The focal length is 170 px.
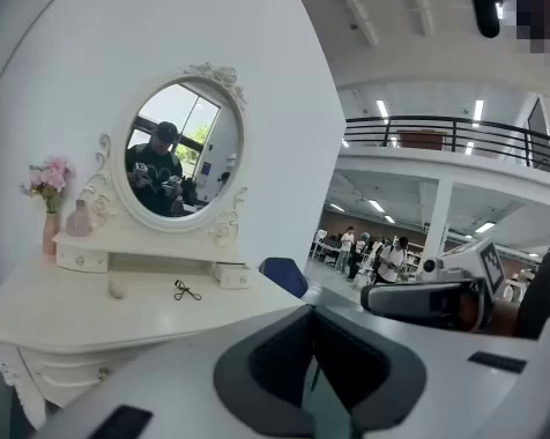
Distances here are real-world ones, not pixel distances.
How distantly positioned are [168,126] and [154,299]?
2.015 ft

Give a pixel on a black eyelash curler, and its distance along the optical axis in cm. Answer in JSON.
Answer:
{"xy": [184, 290], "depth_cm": 54.6}

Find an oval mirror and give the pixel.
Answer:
(180, 153)

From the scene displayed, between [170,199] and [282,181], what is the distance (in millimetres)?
617

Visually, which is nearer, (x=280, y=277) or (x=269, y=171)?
(x=269, y=171)

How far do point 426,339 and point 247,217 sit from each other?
930 mm

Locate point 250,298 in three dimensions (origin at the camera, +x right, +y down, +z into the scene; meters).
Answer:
(-0.101, 0.299, 0.636)

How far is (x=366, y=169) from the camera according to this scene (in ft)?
9.547

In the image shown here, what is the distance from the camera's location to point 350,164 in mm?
3174

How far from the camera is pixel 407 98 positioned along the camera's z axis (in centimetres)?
289.5

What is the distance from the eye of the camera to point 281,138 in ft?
3.149

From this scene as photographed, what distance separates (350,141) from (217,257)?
3546 millimetres

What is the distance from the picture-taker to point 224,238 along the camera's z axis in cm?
84.6

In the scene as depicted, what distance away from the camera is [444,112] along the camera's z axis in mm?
2522

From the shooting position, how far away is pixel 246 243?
981 mm

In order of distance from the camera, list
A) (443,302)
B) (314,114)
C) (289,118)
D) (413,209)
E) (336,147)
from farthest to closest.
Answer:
(413,209), (336,147), (314,114), (289,118), (443,302)

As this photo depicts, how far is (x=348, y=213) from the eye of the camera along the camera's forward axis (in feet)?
15.096

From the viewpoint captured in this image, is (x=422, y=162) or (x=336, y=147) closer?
(x=336, y=147)

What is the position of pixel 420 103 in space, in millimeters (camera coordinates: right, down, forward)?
(3295, -2842, 2780)
